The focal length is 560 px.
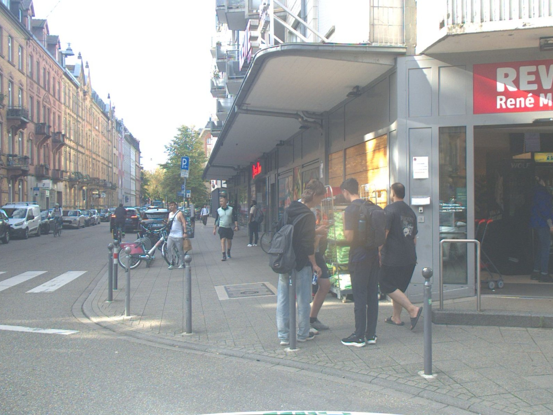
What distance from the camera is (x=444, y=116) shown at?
796 cm

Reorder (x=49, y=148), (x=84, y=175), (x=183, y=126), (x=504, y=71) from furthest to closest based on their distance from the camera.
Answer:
1. (x=183, y=126)
2. (x=84, y=175)
3. (x=49, y=148)
4. (x=504, y=71)

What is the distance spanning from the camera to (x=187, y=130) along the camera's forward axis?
78.7 metres

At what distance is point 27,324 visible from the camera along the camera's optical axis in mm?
7675

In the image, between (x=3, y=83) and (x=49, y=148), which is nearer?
(x=3, y=83)

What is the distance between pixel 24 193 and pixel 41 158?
609cm

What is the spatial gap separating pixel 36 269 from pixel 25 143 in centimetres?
3436

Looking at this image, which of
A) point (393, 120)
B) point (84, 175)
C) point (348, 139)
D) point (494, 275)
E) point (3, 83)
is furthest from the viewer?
point (84, 175)

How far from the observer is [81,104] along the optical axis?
231 feet

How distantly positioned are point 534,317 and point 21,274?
39.4 feet

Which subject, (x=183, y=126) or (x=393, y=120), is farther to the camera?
(x=183, y=126)

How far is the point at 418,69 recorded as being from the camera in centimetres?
809

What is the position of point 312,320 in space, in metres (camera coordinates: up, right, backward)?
(-1.22, 0.41, -6.34)

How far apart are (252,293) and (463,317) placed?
3.88m

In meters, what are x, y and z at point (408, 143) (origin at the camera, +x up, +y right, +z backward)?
(0.89, 1.92, -8.12)

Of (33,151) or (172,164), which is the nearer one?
(33,151)

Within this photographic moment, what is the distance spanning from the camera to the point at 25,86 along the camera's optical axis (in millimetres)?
43958

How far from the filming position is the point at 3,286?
11.8 metres

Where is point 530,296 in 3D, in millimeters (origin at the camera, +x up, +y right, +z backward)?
(-1177, 3529, -7747)

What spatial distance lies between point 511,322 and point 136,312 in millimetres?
5210

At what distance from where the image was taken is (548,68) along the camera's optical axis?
765 cm

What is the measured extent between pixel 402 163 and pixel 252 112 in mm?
4845

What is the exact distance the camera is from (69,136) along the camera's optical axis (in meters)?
64.0
